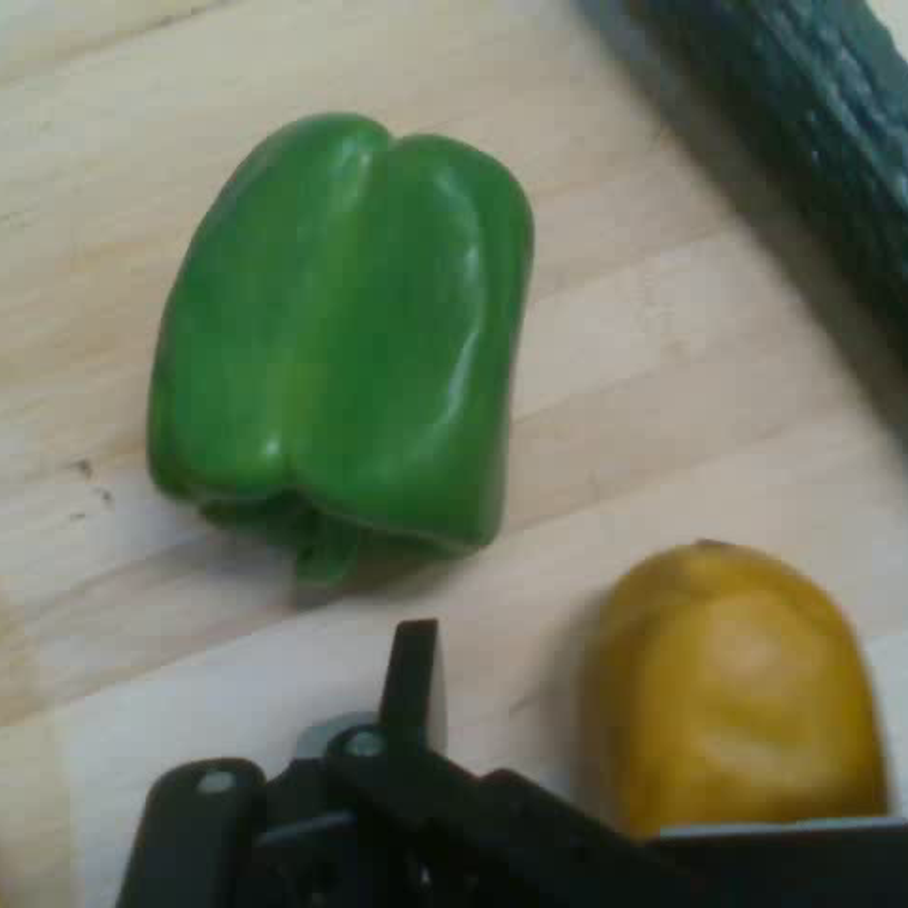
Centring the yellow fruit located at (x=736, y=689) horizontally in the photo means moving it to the left.
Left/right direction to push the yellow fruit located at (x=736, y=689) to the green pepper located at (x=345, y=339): left.
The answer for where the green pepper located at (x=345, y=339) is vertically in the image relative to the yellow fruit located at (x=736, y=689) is up.
